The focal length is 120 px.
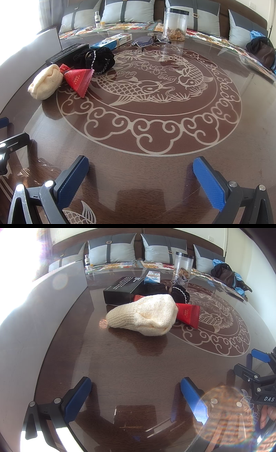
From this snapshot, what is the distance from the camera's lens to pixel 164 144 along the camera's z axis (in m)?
0.12

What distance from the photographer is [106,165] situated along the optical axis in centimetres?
11.0

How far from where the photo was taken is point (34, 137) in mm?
128

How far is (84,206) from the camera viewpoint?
8.2cm

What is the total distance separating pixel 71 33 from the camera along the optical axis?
3.100ft

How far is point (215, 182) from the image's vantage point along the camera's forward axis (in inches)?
2.42

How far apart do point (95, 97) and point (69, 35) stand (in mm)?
1142

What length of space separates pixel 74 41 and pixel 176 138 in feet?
1.82

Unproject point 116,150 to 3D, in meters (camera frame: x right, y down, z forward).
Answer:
(-0.022, 0.039, 0.120)

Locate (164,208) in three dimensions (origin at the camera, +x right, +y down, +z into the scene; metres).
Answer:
(0.023, 0.083, 0.082)

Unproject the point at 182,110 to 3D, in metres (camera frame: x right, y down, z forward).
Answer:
(0.058, -0.003, 0.154)

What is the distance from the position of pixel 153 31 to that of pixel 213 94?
423 mm

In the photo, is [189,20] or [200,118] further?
[189,20]

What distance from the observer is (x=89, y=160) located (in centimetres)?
11.2

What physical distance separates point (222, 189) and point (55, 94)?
253 mm

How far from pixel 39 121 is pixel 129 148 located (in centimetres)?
14.8

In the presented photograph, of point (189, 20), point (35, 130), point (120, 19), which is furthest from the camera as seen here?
point (120, 19)

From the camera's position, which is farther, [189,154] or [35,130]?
[35,130]

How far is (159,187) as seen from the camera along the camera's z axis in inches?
3.75

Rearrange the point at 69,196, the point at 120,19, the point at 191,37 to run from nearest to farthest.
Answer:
1. the point at 69,196
2. the point at 191,37
3. the point at 120,19

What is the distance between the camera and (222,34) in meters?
0.88

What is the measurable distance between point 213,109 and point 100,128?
0.510 ft

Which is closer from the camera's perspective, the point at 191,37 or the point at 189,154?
the point at 189,154
